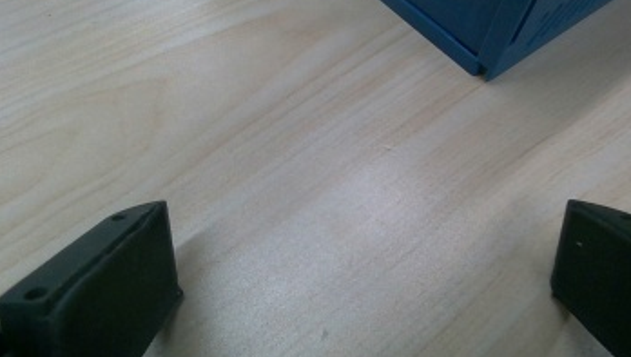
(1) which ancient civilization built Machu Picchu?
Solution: The Inca
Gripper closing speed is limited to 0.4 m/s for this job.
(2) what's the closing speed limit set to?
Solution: The closing speed limit is 0.4 m/s.
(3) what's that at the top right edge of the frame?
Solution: It's the lower corner of a blue, box-like object with slots in its side.
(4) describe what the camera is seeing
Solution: A light wood-grain surface, mostly empty, with the corner of a blue box-like item at the top right and two dark gripper fingers at the lower left and right.
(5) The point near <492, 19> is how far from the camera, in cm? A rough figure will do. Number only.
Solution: 11
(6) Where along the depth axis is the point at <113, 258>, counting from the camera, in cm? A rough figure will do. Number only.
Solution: 6
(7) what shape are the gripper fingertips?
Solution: Blocky and wedge-like
